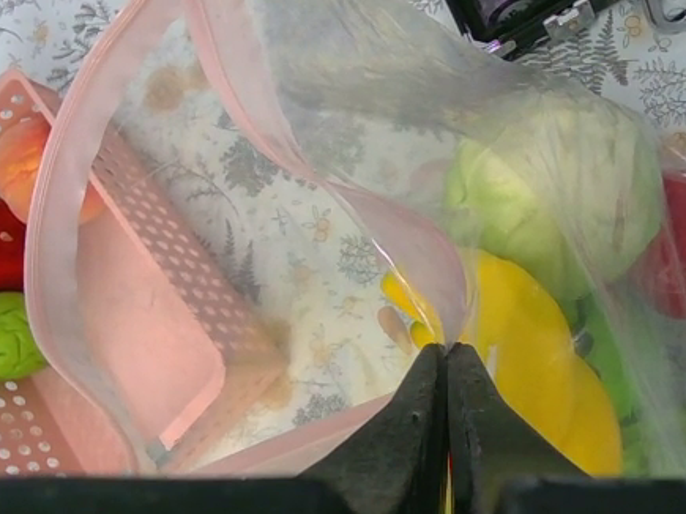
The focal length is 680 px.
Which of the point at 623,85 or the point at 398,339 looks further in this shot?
the point at 398,339

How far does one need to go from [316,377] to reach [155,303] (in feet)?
0.48

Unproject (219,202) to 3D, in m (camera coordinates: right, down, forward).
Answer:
(-0.088, -0.040, 0.526)

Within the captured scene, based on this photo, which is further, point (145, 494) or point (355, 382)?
point (355, 382)

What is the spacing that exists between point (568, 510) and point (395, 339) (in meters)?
0.42

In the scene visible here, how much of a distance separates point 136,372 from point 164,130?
0.617 feet

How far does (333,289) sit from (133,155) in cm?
20.8

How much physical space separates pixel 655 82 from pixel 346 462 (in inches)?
14.61

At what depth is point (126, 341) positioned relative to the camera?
0.55 metres

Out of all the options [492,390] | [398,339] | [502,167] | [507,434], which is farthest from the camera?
[398,339]

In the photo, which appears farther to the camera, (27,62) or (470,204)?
(27,62)

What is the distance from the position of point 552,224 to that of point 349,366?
0.22 metres

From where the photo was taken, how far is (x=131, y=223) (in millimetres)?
461

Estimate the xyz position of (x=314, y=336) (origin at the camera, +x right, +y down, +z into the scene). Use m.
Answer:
(-0.018, 0.054, 0.473)

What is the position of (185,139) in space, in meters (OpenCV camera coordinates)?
(-0.118, -0.090, 0.551)

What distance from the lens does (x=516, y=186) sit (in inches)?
10.48

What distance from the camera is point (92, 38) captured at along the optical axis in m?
0.62

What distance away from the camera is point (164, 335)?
0.53m

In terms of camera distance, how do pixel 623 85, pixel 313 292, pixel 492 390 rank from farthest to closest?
1. pixel 313 292
2. pixel 623 85
3. pixel 492 390

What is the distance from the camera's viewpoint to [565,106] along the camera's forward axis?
27.1 centimetres

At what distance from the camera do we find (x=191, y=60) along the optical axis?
556mm

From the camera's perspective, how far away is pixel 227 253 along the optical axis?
0.52 meters

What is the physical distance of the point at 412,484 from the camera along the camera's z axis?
7.7 centimetres
